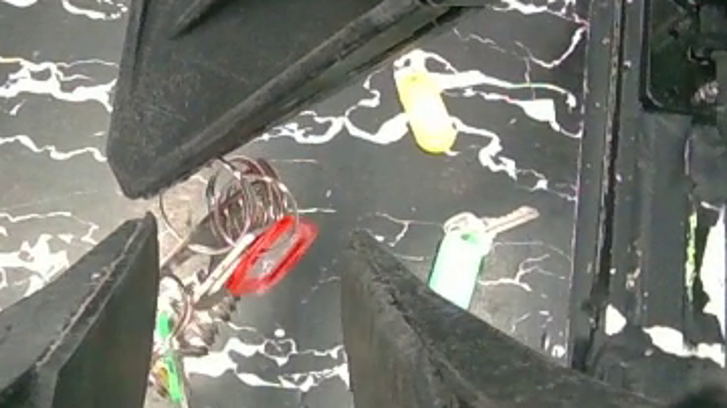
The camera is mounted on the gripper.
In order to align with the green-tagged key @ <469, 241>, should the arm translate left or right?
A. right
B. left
A

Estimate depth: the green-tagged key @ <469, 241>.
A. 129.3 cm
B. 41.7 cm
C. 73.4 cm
B

